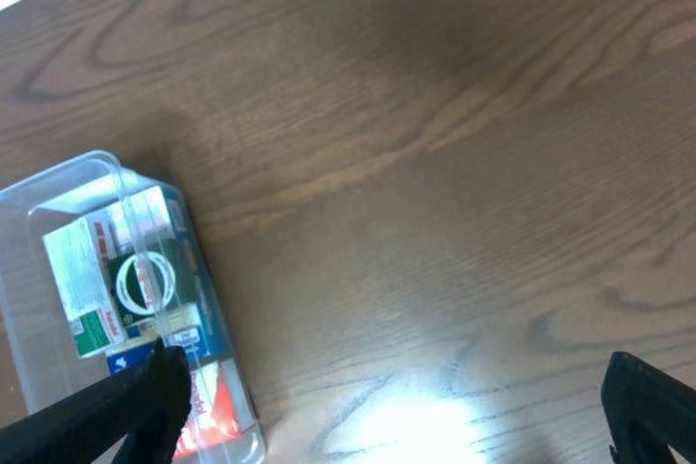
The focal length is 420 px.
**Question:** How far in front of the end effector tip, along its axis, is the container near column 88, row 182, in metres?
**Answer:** 0.280 m

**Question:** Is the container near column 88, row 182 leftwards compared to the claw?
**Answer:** yes

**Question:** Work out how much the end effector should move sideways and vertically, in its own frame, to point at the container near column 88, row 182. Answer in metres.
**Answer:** 0.276 m left; 0.044 m down

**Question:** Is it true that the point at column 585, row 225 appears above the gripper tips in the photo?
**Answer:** yes

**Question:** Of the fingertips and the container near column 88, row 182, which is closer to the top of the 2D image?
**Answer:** the container near column 88, row 182

